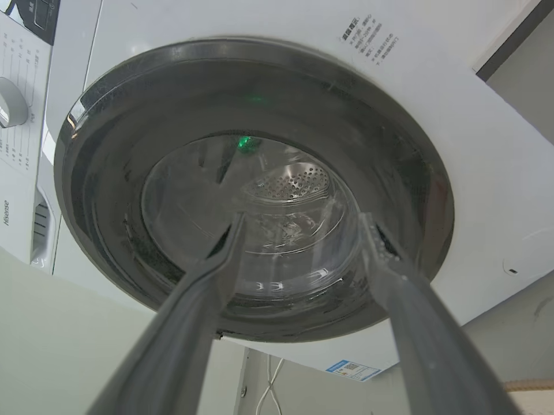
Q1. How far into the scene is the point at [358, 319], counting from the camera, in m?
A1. 0.463

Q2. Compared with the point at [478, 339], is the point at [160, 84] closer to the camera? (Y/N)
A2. Y

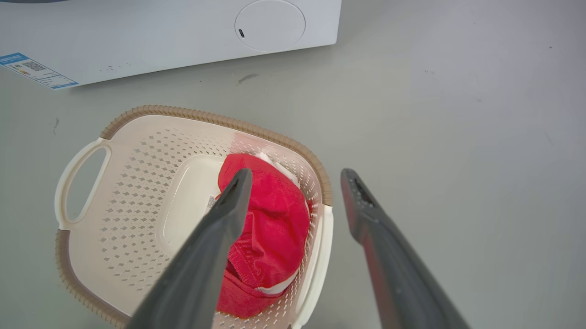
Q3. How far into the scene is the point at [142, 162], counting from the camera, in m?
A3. 0.350

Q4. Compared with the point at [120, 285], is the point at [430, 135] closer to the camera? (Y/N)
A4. N

